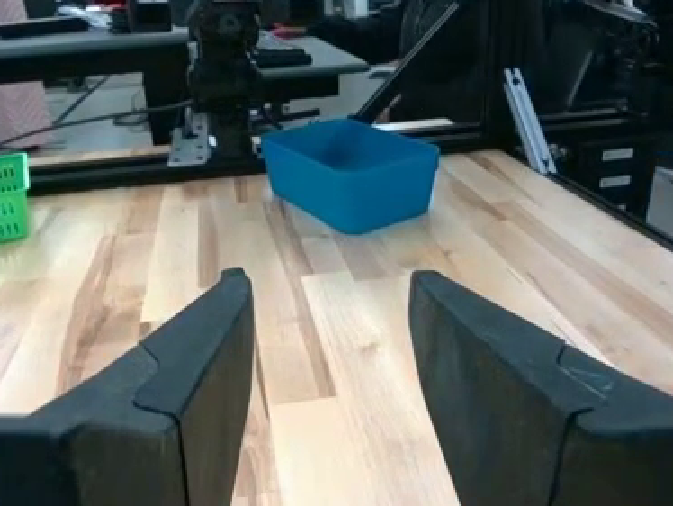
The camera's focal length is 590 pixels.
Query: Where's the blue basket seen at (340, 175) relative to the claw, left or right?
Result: Right.
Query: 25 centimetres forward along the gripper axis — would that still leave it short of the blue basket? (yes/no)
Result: Yes.
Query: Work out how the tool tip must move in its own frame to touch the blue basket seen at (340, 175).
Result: Right 4.4 centimetres; down 11.4 centimetres; forward 41.7 centimetres.
